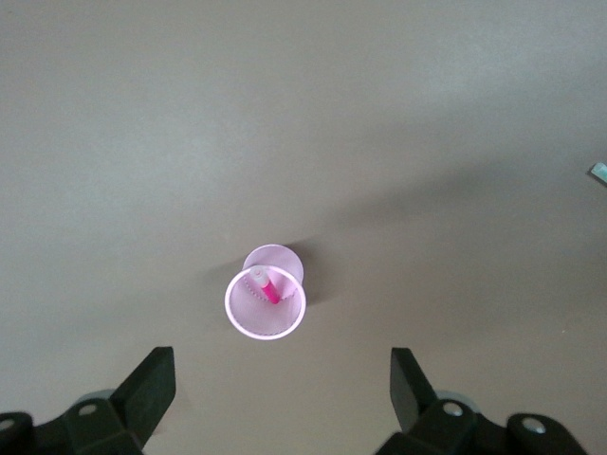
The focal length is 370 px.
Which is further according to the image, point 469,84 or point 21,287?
point 21,287

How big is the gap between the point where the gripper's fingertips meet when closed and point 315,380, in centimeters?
41.5

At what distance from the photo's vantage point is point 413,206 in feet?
1.592

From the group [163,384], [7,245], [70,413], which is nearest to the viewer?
[70,413]

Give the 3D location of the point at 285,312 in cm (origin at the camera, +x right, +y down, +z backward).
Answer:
(-2.7, 10.4, -47.3)

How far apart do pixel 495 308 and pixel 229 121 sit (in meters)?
0.444

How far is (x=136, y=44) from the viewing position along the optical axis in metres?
0.442

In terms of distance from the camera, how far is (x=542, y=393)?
549mm

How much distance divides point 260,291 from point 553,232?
40.6 centimetres

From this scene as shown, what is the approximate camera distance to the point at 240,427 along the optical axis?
0.566 m

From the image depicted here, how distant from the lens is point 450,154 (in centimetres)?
47.0

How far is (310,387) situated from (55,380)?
384 millimetres

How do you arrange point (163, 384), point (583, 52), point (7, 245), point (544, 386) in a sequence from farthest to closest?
point (544, 386), point (7, 245), point (583, 52), point (163, 384)

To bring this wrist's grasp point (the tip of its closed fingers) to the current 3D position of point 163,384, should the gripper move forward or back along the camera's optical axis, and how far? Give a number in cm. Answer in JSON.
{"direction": "back", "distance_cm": 2.4}

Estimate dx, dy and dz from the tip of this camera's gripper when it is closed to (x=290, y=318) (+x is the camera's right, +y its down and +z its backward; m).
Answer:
(-0.009, 0.043, -0.284)

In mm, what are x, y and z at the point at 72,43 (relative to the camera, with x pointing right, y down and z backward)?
(-284, -229, -442)

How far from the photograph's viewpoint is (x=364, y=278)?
0.509 m

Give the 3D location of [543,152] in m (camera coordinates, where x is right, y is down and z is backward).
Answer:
(0.305, -0.102, -0.469)

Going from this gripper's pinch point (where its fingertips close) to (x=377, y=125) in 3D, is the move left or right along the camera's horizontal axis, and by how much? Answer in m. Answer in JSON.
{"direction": "right", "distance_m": 0.100}

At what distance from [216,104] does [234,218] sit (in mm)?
146

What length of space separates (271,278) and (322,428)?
26.2cm

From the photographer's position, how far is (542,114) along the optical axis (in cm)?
45.8

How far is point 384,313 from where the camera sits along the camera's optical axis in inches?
20.49

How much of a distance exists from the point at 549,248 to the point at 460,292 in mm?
132

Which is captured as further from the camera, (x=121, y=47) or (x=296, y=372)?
(x=296, y=372)

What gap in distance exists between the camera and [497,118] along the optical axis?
459mm

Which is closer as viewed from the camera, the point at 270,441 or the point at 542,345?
the point at 542,345
